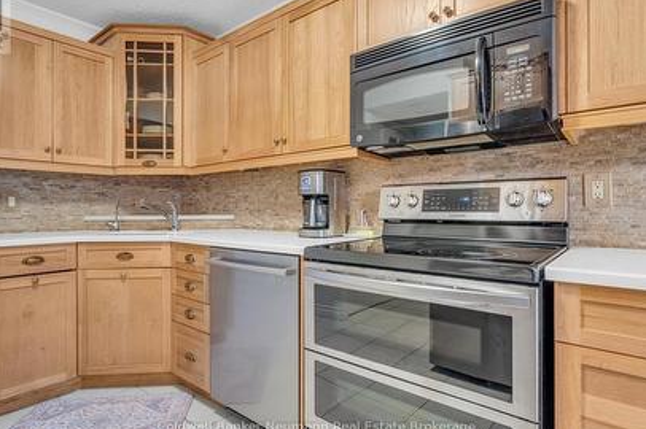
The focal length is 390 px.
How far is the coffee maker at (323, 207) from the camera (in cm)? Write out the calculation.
Edge pixels: (322, 168), (322, 237)
Real span ≈ 37.5 cm
Span in pixels = 237 - 168 = 69 px
Depth = focal length · real span / span in pixels = 390 · 37.5 / 69 = 212.0 cm
